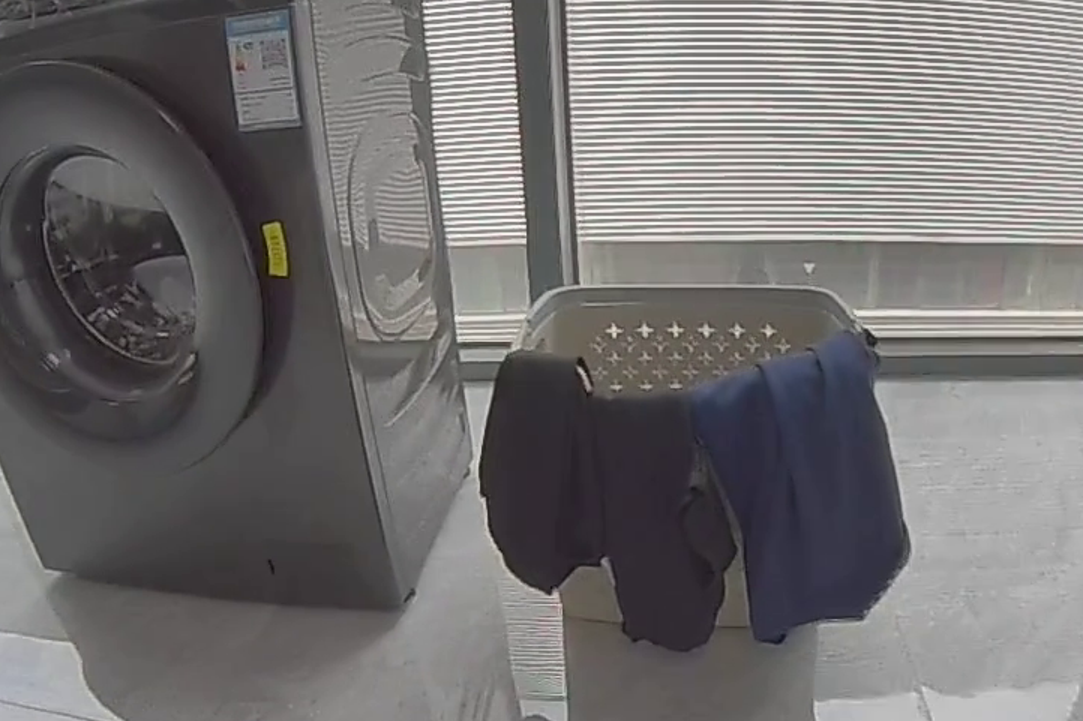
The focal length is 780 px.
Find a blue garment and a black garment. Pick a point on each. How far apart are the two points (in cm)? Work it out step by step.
Blue garment: pixel (791, 435), depth ~ 74.3 cm
Black garment: pixel (581, 474), depth ~ 78.1 cm
Gap across the image ~ 20.9 cm
Depth gap = 78.1 - 74.3 = 3.8 cm
Total distance = sqrt(gap across the image**2 + depth gap**2) = sqrt(20.9**2 + 3.8**2) = 21.2 cm
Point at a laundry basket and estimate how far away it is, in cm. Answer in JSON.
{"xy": [641, 339], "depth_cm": 102.5}
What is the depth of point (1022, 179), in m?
1.490
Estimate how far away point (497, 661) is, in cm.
87.8
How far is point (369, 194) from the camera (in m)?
0.829
